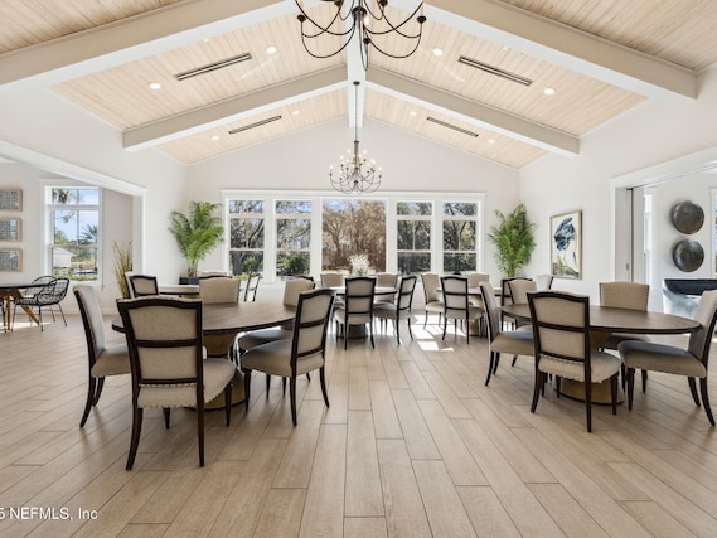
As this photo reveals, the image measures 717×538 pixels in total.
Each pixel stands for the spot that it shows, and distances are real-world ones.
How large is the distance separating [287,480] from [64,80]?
16.2ft

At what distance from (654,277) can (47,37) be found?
31.3 ft

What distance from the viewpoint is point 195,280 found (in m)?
7.99

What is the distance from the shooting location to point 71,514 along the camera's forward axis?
1.76 m

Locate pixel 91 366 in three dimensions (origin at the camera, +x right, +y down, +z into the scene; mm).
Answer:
(-1843, 670, 2680)

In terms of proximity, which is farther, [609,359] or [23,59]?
[23,59]

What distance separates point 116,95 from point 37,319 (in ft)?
13.6

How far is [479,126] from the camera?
23.0ft

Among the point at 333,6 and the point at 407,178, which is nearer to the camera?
the point at 333,6

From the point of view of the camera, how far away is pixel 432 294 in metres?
6.19

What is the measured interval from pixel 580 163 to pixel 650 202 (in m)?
2.03

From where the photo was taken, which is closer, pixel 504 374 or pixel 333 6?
pixel 504 374

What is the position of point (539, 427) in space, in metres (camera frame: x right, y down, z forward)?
(1.26, 1.10, 2.66)

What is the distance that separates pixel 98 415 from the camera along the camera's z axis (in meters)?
2.90

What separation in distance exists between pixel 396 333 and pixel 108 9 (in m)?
5.07

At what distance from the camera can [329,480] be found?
2.02 metres

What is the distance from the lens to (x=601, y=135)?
5.79 meters

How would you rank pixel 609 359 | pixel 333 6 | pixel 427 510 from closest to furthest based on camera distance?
pixel 427 510, pixel 609 359, pixel 333 6

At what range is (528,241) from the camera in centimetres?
812

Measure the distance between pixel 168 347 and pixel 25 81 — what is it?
4086 millimetres

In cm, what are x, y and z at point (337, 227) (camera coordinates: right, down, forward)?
(-49, -96, 893)

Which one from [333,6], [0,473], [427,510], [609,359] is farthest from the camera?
[333,6]

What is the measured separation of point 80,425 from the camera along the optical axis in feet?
8.83
